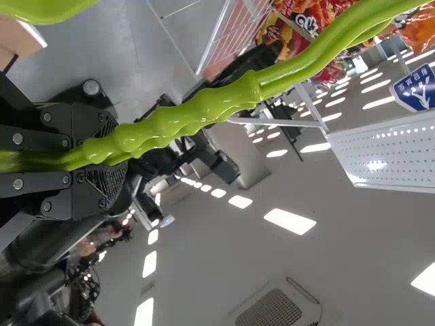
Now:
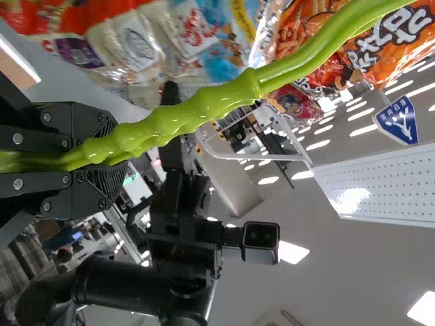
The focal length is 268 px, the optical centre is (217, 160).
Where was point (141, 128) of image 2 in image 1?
moved
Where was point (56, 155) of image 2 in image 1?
on the gripper
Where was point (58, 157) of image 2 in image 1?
on the gripper
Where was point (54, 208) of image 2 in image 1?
on the gripper
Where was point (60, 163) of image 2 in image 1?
on the gripper
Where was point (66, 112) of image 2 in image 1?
on the gripper
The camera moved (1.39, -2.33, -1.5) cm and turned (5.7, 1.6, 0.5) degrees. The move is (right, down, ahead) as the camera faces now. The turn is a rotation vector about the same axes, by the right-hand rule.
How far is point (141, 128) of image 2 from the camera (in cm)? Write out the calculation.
Same point in image 1: it moved, so can't triangulate
Depth ≈ 12.9 cm
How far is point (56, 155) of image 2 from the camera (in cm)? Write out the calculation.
Same point in image 1: it moves with the camera, so can't triangulate
Depth ≈ 13.1 cm
